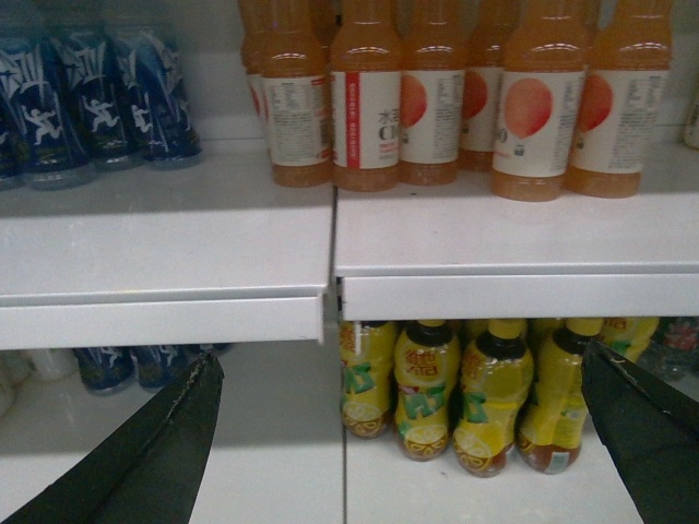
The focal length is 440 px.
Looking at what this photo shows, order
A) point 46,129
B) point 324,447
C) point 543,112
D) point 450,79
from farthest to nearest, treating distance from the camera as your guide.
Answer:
point 324,447 → point 46,129 → point 450,79 → point 543,112

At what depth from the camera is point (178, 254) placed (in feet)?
1.082

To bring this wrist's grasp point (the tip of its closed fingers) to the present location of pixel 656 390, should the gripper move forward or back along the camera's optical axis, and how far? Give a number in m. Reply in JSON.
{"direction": "back", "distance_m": 0.019}

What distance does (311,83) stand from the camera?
1.310 feet

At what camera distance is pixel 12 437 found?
1.812 ft

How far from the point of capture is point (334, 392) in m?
0.604

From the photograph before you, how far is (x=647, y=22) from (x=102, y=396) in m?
0.740

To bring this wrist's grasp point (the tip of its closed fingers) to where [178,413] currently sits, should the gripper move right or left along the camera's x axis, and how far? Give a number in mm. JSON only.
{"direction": "left", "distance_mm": 41}

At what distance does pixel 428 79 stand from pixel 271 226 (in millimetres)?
186

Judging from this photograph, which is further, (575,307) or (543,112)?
(543,112)

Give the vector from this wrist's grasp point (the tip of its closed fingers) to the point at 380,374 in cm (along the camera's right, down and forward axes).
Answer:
(1.4, 8.9, 38.1)

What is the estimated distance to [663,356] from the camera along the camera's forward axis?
0.588 metres

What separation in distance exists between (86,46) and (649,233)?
556 mm

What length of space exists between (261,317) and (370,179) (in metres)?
0.182

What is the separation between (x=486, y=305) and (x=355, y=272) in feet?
0.297

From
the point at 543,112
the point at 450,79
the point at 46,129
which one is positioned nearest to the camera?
the point at 543,112

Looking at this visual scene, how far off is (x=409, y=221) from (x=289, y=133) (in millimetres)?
155

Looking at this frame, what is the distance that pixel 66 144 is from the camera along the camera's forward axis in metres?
0.454

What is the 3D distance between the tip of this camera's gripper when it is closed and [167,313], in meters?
0.227

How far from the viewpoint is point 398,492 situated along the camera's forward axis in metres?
0.478

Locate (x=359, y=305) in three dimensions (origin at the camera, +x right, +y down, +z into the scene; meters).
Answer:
(0.000, 0.021, 0.285)

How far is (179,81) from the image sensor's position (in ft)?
1.607

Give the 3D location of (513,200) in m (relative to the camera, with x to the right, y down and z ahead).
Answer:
(0.136, -0.064, 0.387)

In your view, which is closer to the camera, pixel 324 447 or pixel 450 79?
pixel 450 79

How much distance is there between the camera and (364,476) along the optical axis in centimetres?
49.5

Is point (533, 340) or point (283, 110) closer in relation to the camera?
point (283, 110)

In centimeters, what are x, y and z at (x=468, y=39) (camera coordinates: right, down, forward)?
(10.4, -22.6, 42.1)
